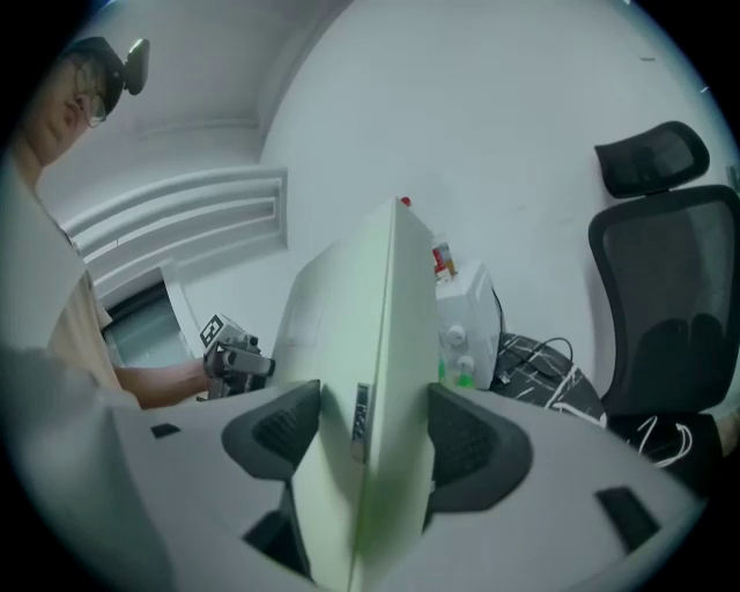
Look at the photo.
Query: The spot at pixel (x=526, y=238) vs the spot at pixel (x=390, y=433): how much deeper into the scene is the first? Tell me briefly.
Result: Around 355 millimeters, I think.
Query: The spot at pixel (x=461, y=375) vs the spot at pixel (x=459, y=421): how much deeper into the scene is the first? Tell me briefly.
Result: Around 172 millimeters, I think.
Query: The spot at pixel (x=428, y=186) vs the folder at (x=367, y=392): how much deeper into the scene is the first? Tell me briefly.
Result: Around 483 millimeters, I think.
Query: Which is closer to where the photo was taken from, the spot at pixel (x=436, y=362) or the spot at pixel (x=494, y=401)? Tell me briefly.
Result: The spot at pixel (x=494, y=401) is the nearer one.
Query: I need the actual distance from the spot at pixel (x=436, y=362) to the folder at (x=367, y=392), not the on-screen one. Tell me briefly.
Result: They're about 50 millimeters apart.
